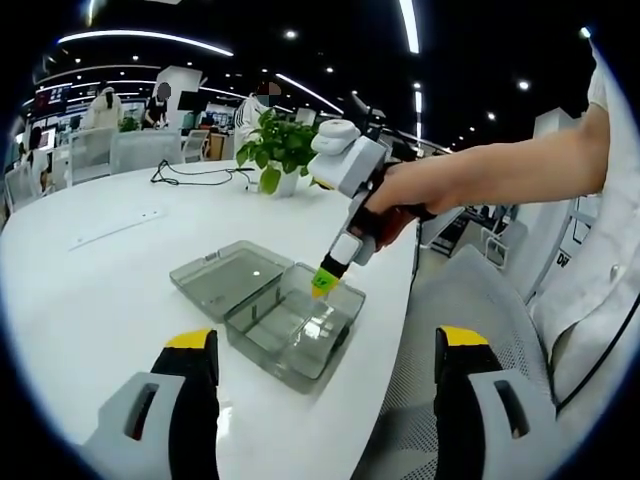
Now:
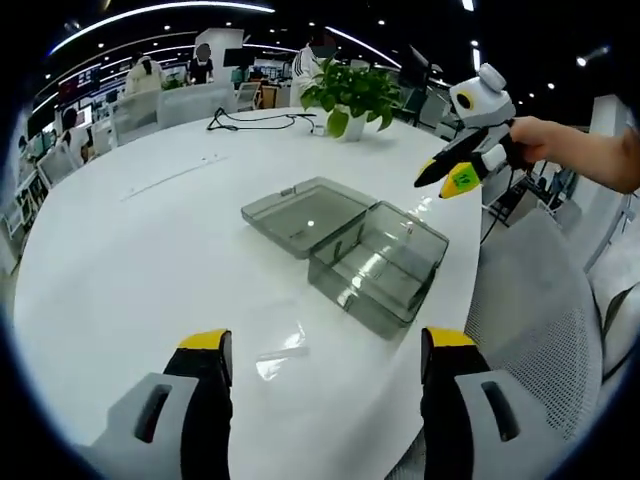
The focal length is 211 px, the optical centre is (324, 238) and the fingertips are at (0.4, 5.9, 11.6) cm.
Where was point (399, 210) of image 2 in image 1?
[315, 270]
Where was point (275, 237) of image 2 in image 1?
[197, 302]
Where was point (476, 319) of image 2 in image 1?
[408, 366]
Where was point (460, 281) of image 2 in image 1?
[383, 331]
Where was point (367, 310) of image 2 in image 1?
[279, 369]
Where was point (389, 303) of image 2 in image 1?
[304, 360]
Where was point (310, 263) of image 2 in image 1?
[226, 328]
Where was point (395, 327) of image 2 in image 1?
[309, 383]
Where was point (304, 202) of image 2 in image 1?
[227, 266]
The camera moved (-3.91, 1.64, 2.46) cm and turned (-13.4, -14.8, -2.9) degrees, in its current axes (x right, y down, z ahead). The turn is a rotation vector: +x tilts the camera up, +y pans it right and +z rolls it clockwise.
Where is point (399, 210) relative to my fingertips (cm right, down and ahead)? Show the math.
Match in image 1: (315, 270)
Lens distortion: too large to triangulate
Depth ≈ 28.3 cm
Right of the camera ≈ 10.6 cm
Down from the camera ≈ -4.0 cm
Offset = (right, down, depth) - fingertips = (10.6, -4.0, 28.3) - (0.4, 5.9, 11.6) = (10.2, -9.9, 16.7) cm
Between the fingers? no
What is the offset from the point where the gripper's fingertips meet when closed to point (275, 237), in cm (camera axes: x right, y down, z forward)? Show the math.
Match in image 1: (197, 302)
Lens distortion: too large to triangulate
Depth ≈ 22.4 cm
Right of the camera = (x - centre x) · depth / focal length = (275 - 324) · 22.4 / 211 = -5.2 cm
Down from the camera = (y - centre y) · depth / focal length = (237 - 238) · 22.4 / 211 = -0.1 cm
Offset = (right, down, depth) - fingertips = (-5.2, -0.1, 22.4) - (0.4, 5.9, 11.6) = (-5.6, -6.0, 10.8) cm
Between the fingers? no
